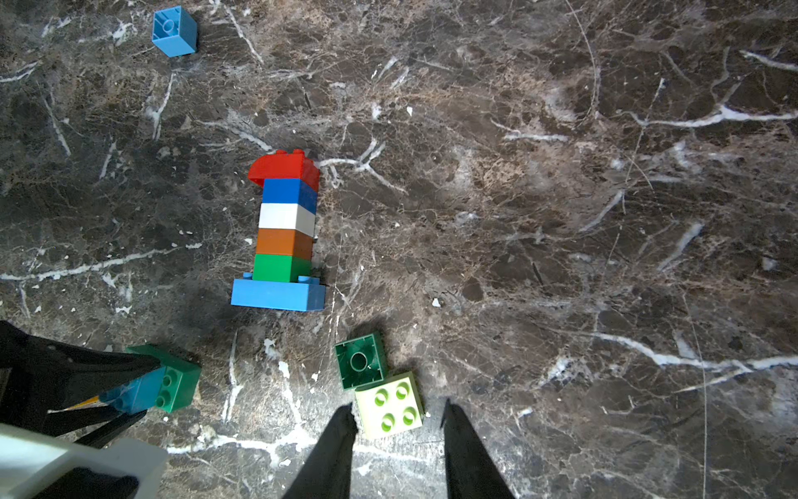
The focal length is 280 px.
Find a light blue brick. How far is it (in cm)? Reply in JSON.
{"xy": [300, 297], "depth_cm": 21.0}
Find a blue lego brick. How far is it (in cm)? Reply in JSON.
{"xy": [173, 23], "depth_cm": 27.9}
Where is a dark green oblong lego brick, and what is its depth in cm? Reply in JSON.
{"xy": [358, 354], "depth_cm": 21.1}
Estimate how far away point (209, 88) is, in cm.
28.8
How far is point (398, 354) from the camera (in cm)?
22.3
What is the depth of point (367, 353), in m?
0.209
